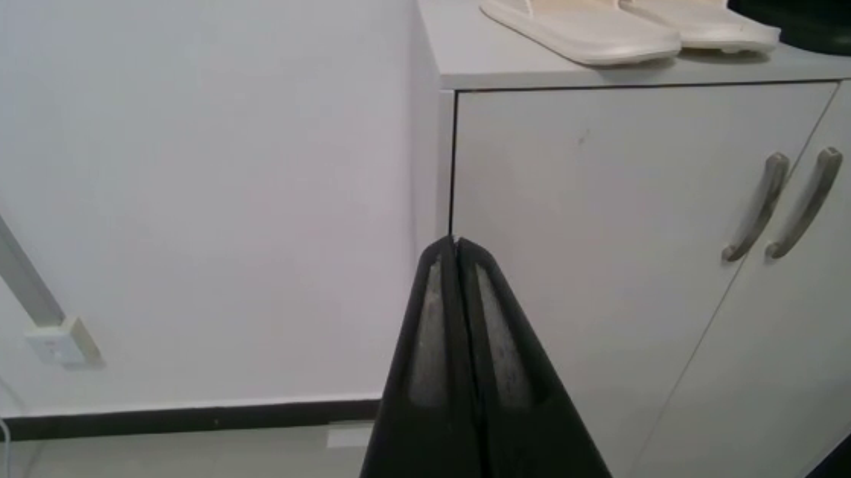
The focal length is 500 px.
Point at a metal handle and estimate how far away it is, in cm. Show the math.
Location: (831, 157)
Edge pixels: (776, 258), (837, 150)
Span in pixels = sqrt((837 - 776)^2 + (258 - 150)^2) = 124 px
True span ≈ 8.2 cm
Depth = focal length * true span / span in pixels = 500 * 8.2 / 124 = 33.1 cm
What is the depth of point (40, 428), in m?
0.771
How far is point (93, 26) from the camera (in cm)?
45.6
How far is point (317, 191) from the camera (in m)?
0.573
